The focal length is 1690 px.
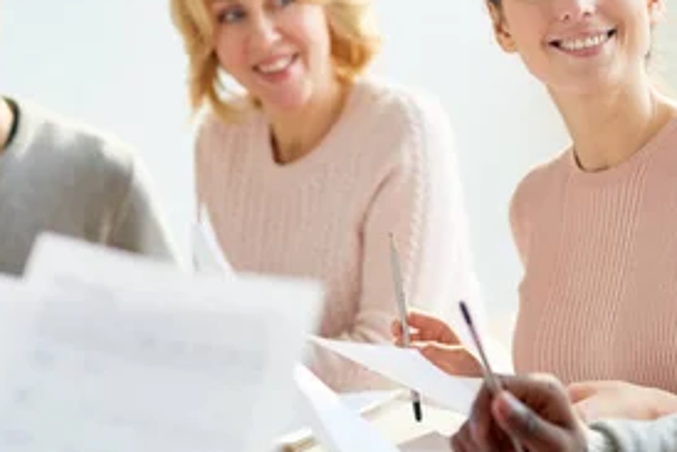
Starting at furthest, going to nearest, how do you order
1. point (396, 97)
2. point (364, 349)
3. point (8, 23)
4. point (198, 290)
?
1. point (8, 23)
2. point (396, 97)
3. point (364, 349)
4. point (198, 290)

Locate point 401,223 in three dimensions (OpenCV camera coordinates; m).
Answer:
(0.10, 0.00, 2.73)

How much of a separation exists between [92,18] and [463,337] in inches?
105

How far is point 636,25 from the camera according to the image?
7.22 ft

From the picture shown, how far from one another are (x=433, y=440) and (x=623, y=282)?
0.39 metres

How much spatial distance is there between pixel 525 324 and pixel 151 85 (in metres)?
2.47

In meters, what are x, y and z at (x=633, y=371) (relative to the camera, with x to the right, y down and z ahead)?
(0.36, 0.18, 2.05)

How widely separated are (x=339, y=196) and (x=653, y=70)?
662mm

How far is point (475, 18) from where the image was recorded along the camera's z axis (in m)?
4.81

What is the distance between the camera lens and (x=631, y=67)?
2.16 metres

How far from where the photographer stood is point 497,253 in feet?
16.1

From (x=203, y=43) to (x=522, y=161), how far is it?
202 cm

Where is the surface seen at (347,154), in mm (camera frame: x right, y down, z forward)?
(15, -121, 2853)

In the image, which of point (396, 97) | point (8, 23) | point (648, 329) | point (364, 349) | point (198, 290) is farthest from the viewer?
point (8, 23)

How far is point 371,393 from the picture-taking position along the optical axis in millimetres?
2092

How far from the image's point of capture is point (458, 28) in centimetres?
480

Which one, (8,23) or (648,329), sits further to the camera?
(8,23)

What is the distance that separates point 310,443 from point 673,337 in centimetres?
48

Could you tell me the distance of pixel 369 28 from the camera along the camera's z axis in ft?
9.86

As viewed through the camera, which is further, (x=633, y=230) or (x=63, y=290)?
(x=633, y=230)

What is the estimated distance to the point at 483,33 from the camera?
15.8ft

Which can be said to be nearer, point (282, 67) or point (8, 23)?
point (282, 67)

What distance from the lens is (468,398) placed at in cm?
147
